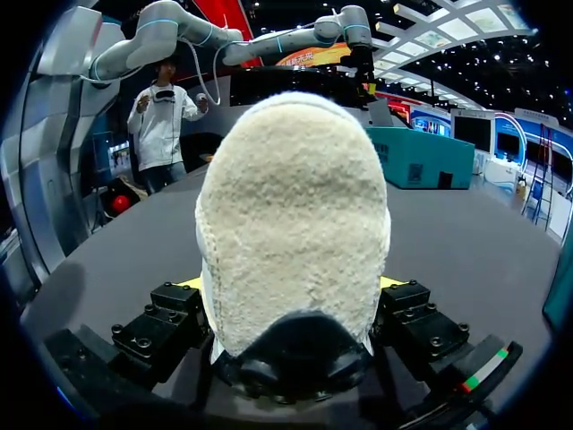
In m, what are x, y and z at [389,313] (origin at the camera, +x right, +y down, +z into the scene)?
(0.043, 0.046, 0.064)

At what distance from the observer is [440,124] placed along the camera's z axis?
457.8 centimetres

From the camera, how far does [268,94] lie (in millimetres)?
2325

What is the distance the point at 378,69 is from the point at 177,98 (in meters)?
5.832

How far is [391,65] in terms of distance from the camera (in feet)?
13.190

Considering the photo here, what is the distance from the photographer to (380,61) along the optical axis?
404.1 cm

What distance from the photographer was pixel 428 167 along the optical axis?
0.358 meters

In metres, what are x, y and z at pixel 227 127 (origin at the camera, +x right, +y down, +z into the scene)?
(-0.848, -1.065, 2.326)

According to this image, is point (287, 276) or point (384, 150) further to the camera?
point (384, 150)

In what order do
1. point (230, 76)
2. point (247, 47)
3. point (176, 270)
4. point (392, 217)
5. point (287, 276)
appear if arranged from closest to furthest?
1. point (287, 276)
2. point (176, 270)
3. point (392, 217)
4. point (247, 47)
5. point (230, 76)

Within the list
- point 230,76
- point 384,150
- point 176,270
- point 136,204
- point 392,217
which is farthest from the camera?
point 230,76

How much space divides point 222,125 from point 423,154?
2513 millimetres

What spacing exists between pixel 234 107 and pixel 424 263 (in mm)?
2675

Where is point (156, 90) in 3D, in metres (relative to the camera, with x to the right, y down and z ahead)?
(-1.010, -0.875, 0.959)

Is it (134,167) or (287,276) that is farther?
(134,167)

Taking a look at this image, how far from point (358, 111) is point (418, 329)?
2.843 metres

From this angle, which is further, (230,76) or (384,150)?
(230,76)

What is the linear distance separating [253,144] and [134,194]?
206.3 centimetres

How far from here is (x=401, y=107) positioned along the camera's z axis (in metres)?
4.841

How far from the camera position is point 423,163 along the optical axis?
356 mm

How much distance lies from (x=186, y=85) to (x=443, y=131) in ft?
24.428

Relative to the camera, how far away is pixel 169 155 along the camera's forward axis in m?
1.152

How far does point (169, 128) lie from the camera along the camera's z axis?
110.2 cm
